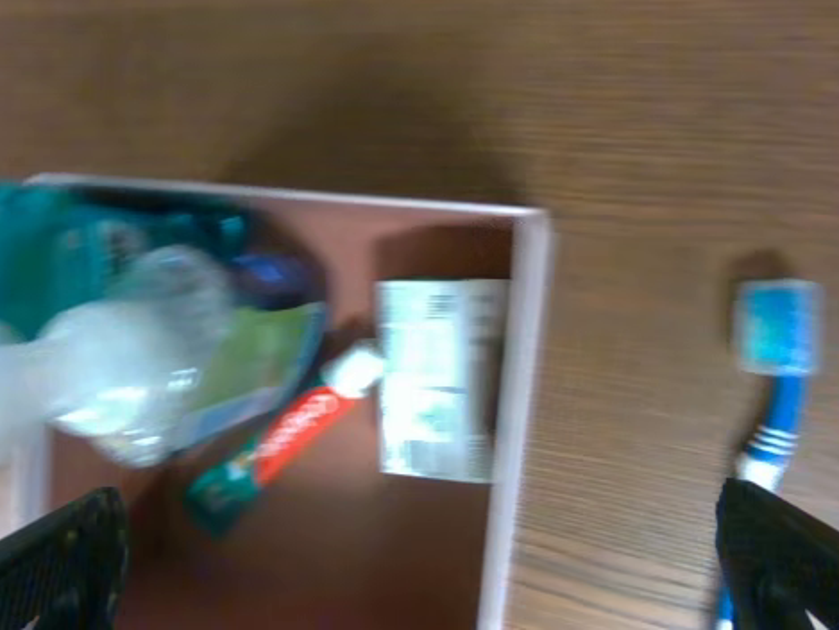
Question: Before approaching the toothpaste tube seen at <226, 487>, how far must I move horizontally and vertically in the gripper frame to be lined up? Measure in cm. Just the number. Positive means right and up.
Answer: [-9.3, -13.5]

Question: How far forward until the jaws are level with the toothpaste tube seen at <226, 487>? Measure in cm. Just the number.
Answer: 15.7

